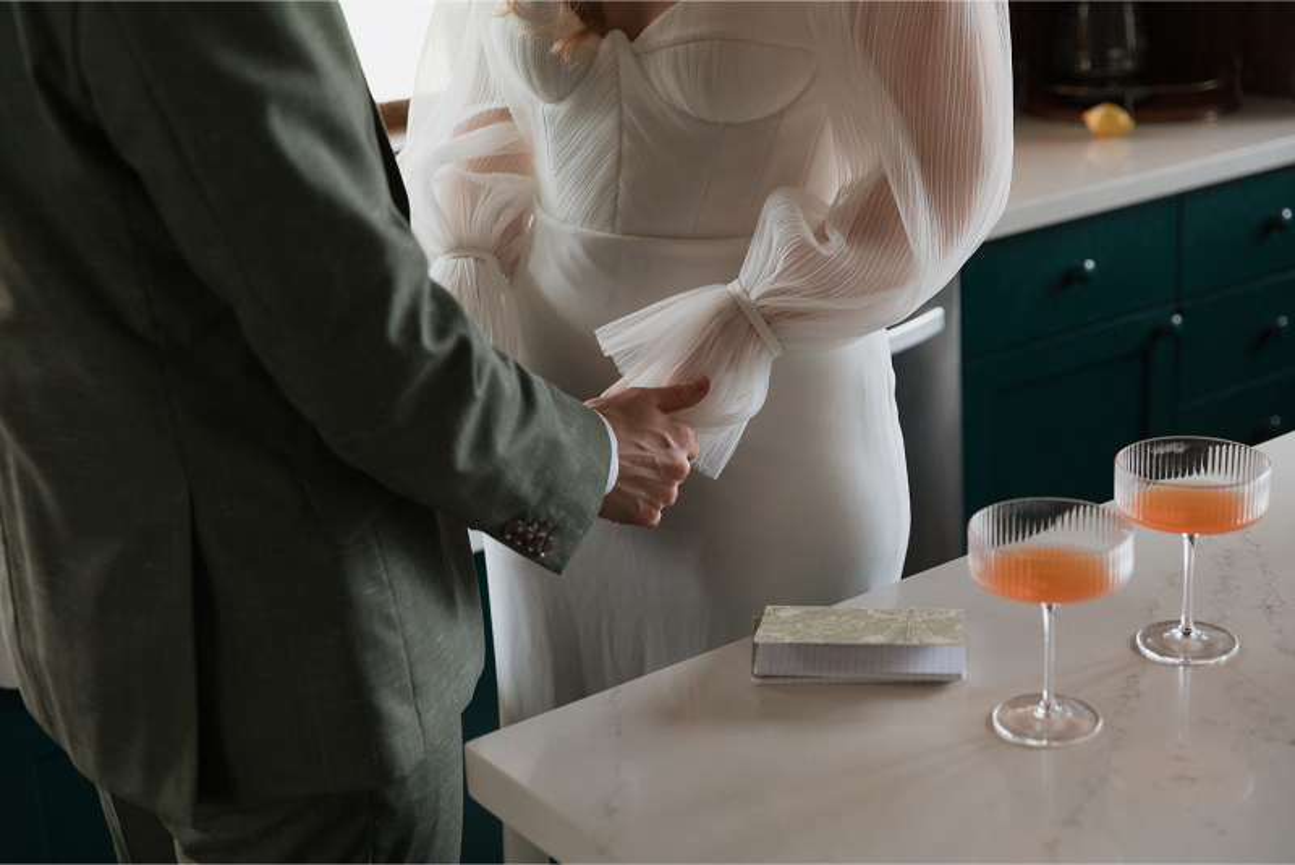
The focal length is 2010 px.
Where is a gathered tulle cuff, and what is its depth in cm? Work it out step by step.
Pixel: (696, 353)
Edge pixels: (653, 305), (750, 418)
Apparent size = √((750 − 653)² + (418 − 305)²) = 149 px
Actual size ≈ 12.0 cm
Distance = focal length × actual size ÷ apparent size = 2010 × 12.0 ÷ 149 = 161.9 cm
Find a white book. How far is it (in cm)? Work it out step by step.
Pixel: (858, 645)
Edge pixels: (751, 647), (965, 643)
Apparent size = √((965 − 751)² + (647 − 643)²) = 214 px
Actual size ≈ 15.2 cm
Distance = focal length × actual size ÷ apparent size = 2010 × 15.2 ÷ 214 = 142.8 cm
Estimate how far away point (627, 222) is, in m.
1.690
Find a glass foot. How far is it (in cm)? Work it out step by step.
Pixel: (1046, 723)
Edge pixels: (994, 720), (1101, 723)
Apparent size = √((1101 − 994)² + (723 − 720)²) = 107 px
Actual size ≈ 7.1 cm
Distance = focal length × actual size ÷ apparent size = 2010 × 7.1 ÷ 107 = 133.4 cm
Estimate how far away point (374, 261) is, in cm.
126.5
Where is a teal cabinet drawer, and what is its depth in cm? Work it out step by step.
Pixel: (1064, 279)
Edge pixels: (963, 313), (1176, 237)
Apparent size = √((1176 − 963)² + (313 − 237)²) = 226 px
Actual size ≈ 30.9 cm
Distance = focal length × actual size ÷ apparent size = 2010 × 30.9 ÷ 226 = 274.8 cm
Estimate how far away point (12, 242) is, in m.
1.284
